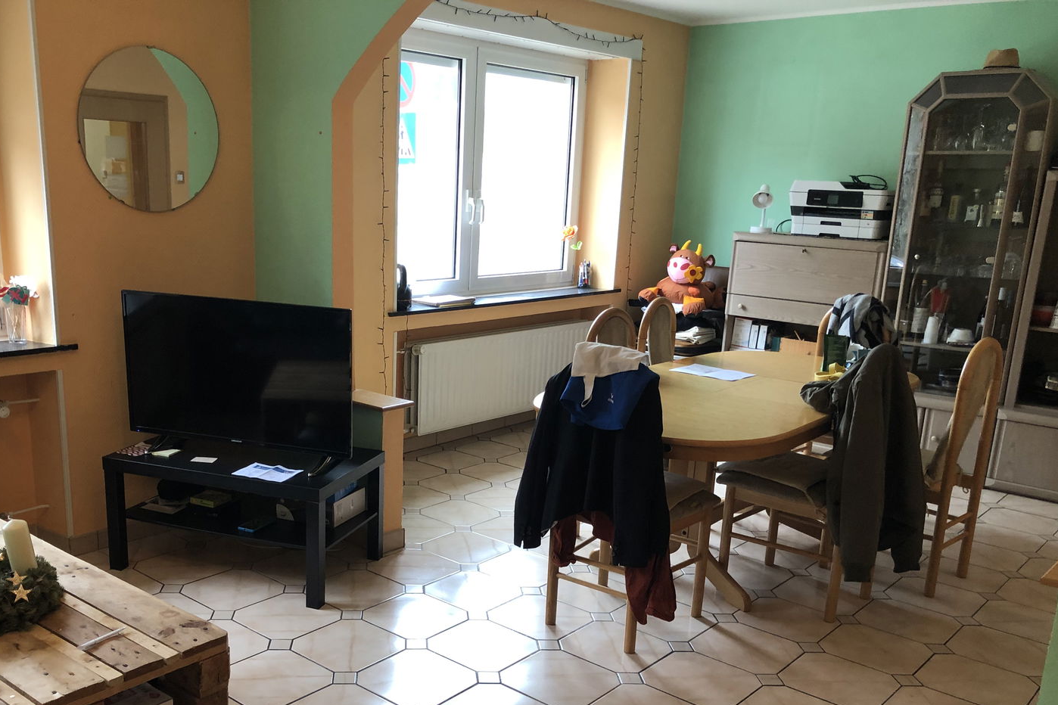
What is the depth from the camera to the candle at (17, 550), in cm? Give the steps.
Opposite edges: (11, 518), (25, 574)
Real size across the view ~ 14.8 cm
Size in the image = sqrt((25 - 11)**2 + (574 - 518)**2) = 58 px
Focal length ~ 980 px
Depth = focal length * real size / size in the image = 980 * 14.8 / 58 = 250.1 cm
